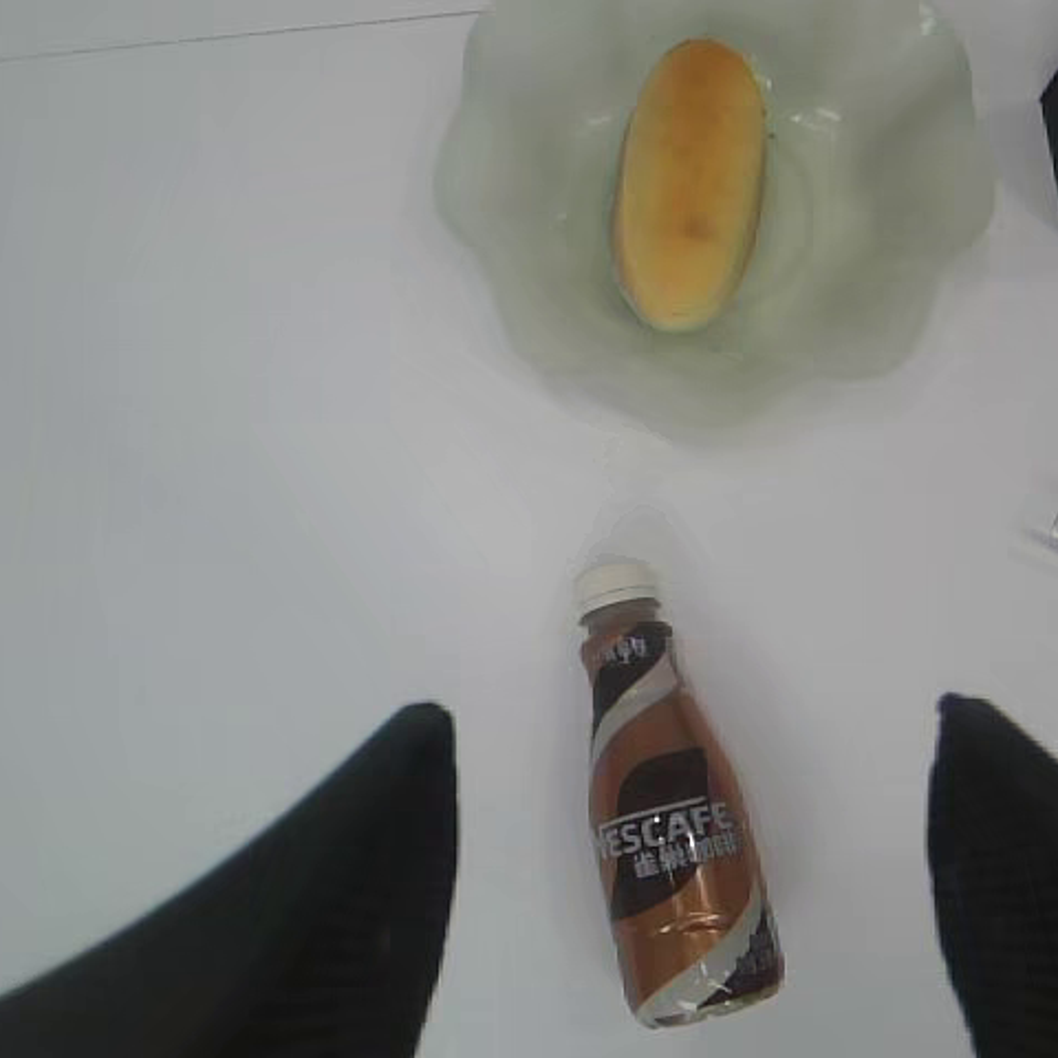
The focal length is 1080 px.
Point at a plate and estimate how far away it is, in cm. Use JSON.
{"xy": [880, 175], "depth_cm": 47.1}
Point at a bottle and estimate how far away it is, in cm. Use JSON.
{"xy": [675, 847], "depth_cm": 37.8}
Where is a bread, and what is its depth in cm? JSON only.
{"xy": [695, 142], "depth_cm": 41.9}
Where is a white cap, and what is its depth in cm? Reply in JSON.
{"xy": [611, 583], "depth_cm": 42.3}
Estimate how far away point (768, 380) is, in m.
0.457
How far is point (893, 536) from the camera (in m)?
0.459
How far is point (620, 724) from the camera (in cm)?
40.3
